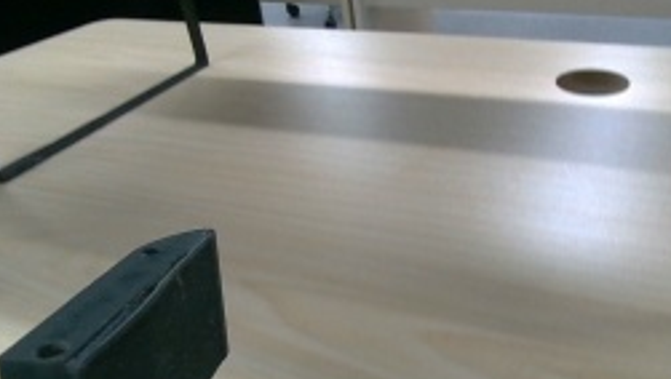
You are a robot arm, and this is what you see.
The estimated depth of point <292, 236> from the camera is 12.2 inches.
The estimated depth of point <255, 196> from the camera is 13.7 inches.
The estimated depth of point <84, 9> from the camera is 50.4 inches.
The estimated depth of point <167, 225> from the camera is 13.1 inches.
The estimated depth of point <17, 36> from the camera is 47.2 inches.
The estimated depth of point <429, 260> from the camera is 11.1 inches.
